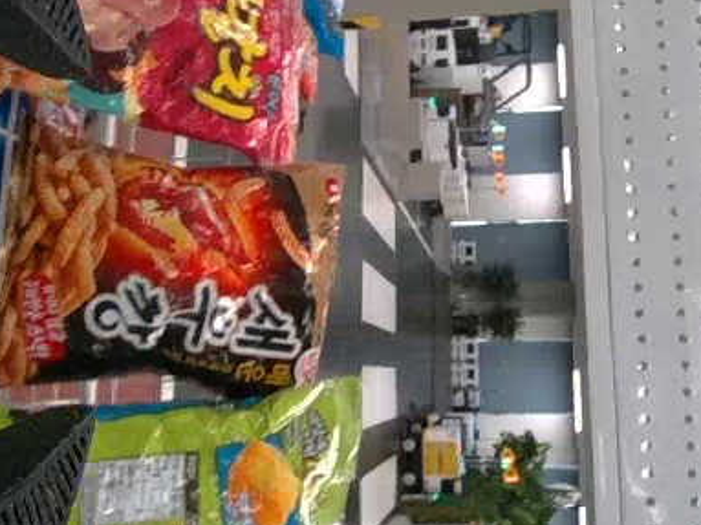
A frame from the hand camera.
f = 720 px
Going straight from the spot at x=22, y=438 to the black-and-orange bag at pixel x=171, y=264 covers 0.290 m.
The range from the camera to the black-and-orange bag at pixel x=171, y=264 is 0.430 m.
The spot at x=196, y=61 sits 0.436 m from the camera.
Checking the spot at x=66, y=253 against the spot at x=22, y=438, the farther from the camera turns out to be the spot at x=66, y=253.
